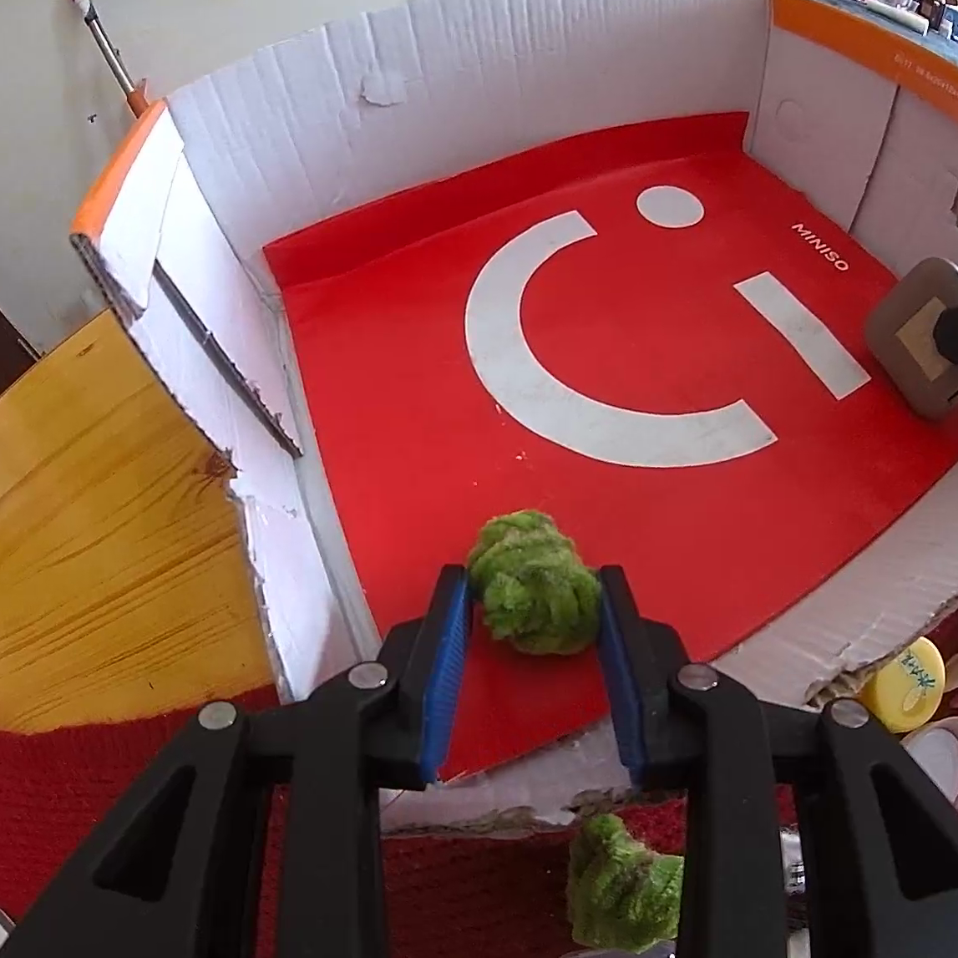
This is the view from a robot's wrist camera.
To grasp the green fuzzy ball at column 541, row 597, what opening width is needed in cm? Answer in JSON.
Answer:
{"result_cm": 2.4}
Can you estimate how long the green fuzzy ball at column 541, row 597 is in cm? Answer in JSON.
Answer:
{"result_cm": 3.5}
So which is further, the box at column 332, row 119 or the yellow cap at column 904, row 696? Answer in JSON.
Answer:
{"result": "box"}
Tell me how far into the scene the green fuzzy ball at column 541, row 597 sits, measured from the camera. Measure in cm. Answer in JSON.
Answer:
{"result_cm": 10.8}
